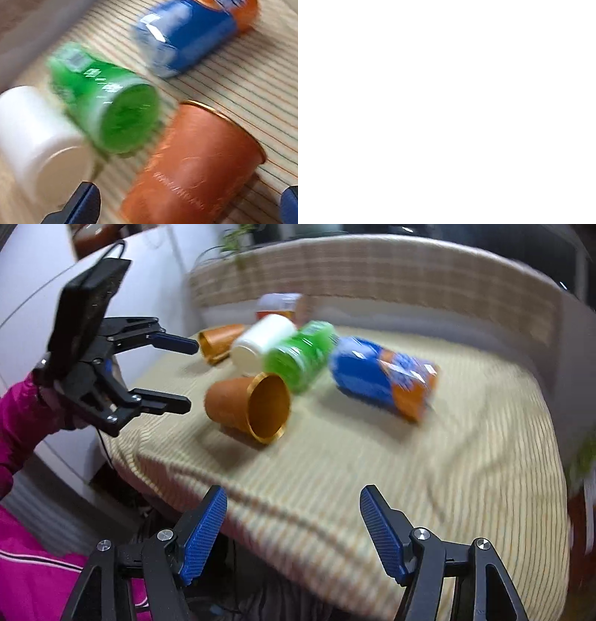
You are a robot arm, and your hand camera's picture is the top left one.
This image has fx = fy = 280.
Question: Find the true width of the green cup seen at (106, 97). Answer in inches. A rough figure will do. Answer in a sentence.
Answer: It's about 2 inches across.

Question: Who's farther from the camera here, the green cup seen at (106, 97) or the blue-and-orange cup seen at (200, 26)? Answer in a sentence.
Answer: The blue-and-orange cup is further away.

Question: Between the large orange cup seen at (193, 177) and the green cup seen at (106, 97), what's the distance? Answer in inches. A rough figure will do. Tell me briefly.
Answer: About 4 inches.

